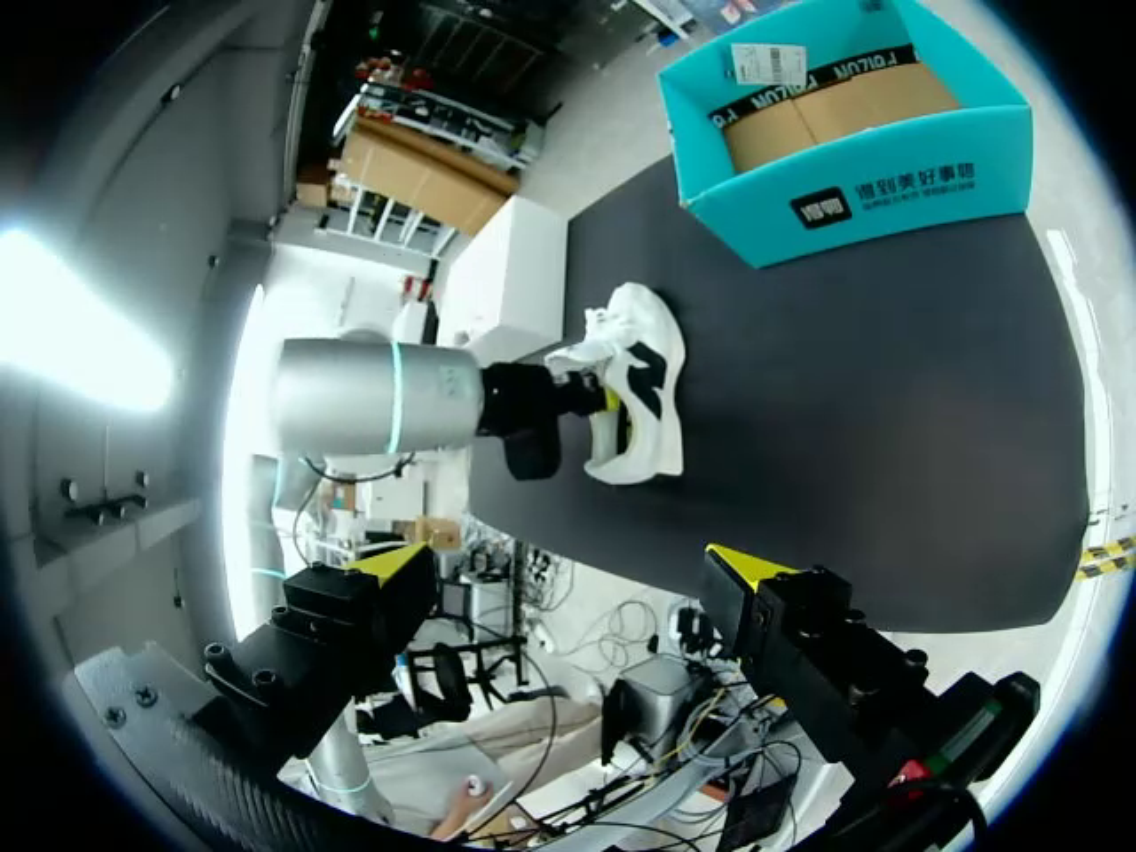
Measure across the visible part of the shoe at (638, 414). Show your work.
True span ≈ 24.0 cm
Edges: (598, 309), (661, 473)
Apparent span = √((661 − 598)² + (473 − 309)²) = 176 px
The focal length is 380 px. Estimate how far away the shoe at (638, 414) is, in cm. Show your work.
Depth = focal length × true span / apparent span = 380 × 24.0 / 176 = 51.8 cm
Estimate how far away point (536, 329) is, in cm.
69.2
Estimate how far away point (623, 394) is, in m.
0.447
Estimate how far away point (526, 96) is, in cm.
308.4
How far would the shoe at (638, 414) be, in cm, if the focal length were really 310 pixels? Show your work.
Depth = focal length × true span / apparent span = 310 × 24.0 / 176 = 42.3 cm
